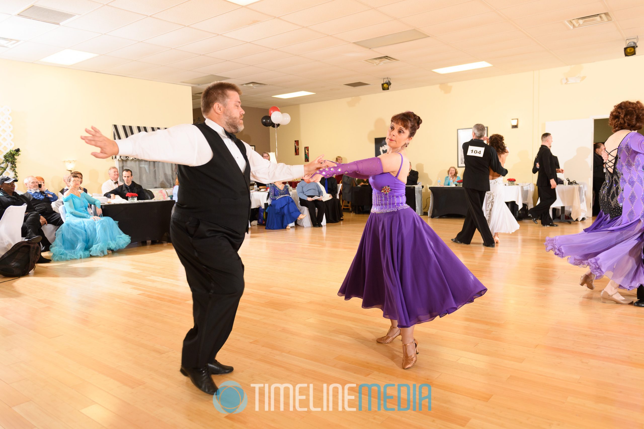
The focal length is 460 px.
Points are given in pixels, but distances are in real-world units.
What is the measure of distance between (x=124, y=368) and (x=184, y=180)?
4.06ft

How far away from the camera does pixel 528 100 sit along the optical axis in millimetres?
9984

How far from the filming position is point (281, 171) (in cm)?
256

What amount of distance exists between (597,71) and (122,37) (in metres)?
8.74

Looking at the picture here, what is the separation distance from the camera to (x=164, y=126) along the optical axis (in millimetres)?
10172

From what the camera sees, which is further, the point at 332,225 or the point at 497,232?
the point at 332,225

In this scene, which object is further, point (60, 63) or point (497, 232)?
point (60, 63)

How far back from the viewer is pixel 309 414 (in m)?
2.08

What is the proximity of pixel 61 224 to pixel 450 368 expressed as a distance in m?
6.31

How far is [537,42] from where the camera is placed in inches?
297

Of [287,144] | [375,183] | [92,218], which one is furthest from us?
[287,144]

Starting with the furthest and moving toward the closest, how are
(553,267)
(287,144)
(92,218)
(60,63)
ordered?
1. (287,144)
2. (60,63)
3. (92,218)
4. (553,267)

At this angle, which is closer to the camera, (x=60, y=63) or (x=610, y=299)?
(x=610, y=299)

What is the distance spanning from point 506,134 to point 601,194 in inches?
273

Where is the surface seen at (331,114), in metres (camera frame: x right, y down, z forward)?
(0.27, -2.91, 13.36)

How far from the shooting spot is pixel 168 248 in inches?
282

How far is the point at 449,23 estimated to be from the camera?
6422 millimetres

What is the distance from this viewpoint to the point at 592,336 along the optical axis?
293 centimetres

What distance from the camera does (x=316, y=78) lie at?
1010 cm

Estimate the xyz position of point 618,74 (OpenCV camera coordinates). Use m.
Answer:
(5.79, -2.73, 8.93)

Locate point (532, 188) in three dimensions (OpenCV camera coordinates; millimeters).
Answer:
(4451, -551, 9695)

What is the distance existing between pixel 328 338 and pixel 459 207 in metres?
7.59

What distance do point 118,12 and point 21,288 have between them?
135 inches
